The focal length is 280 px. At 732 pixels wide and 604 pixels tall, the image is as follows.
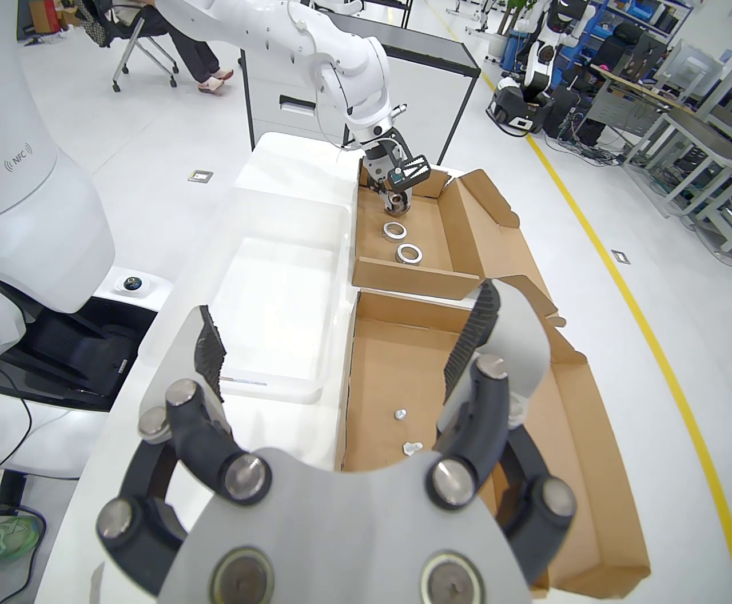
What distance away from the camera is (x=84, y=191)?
1.218ft

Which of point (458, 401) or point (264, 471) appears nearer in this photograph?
point (264, 471)

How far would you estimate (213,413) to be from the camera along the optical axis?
3.18 inches

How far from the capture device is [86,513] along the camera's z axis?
0.856 ft

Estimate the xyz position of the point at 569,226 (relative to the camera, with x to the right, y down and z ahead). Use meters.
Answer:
(1.726, -0.524, 2.043)

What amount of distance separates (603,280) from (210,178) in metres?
2.681

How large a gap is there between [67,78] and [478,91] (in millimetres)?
4541

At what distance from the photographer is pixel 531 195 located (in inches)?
86.41

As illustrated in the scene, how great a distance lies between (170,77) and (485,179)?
10.578 ft

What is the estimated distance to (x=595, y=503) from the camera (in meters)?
0.363

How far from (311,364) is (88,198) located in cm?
39.5

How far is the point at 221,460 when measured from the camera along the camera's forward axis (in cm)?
6.2

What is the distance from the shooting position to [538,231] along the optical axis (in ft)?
6.299

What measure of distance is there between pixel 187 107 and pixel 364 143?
2521mm

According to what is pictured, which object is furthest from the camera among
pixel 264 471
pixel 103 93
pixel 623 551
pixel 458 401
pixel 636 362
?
pixel 103 93

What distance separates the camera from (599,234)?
2054 millimetres

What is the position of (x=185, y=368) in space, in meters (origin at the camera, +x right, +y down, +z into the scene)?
(-0.054, 0.025, 0.090)

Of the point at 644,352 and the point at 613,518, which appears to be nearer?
the point at 613,518

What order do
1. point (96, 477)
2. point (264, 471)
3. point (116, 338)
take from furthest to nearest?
point (116, 338) > point (96, 477) > point (264, 471)

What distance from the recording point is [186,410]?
0.243 feet

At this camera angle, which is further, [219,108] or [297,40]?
[219,108]

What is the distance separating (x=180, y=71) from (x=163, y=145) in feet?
4.592

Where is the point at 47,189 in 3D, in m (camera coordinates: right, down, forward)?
(-0.377, -0.130, 0.320)
